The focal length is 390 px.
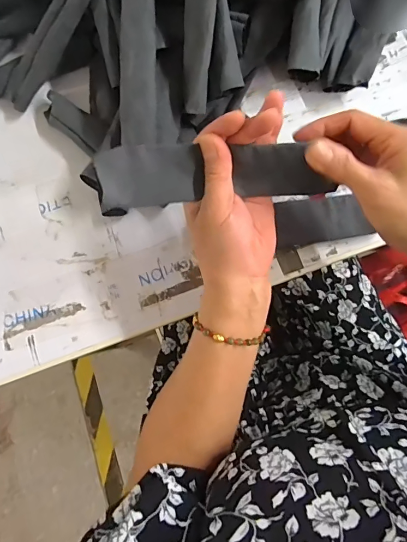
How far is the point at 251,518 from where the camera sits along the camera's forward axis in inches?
10.28

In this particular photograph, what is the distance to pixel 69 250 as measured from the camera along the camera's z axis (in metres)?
0.414

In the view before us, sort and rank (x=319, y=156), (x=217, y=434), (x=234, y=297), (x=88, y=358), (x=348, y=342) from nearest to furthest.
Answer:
(x=319, y=156), (x=234, y=297), (x=217, y=434), (x=348, y=342), (x=88, y=358)

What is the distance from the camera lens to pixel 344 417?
0.317 m

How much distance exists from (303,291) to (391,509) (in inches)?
12.57

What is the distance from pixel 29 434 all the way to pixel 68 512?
0.751 feet

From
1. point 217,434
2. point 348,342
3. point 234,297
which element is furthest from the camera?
point 348,342

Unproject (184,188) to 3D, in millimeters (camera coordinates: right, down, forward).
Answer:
(-14, -64, 294)

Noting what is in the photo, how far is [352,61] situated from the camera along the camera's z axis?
14.72 inches

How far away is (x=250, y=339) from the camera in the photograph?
332 mm

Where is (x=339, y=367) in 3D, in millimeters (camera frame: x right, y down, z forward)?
(155, 108, 452)

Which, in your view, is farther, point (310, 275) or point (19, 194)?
point (310, 275)

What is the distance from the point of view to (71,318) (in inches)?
15.97

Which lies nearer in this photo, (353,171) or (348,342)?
(353,171)

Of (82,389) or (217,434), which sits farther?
(82,389)

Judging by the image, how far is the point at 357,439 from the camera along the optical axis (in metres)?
0.293

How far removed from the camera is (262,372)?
0.516 m

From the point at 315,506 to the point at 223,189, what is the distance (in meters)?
0.213

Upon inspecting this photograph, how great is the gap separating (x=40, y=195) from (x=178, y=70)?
0.201 meters

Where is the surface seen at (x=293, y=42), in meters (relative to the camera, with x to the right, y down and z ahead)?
(0.082, -0.208, 0.328)

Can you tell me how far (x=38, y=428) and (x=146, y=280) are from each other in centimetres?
98.7

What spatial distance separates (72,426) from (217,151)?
1100 mm

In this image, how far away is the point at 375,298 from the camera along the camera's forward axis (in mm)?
544
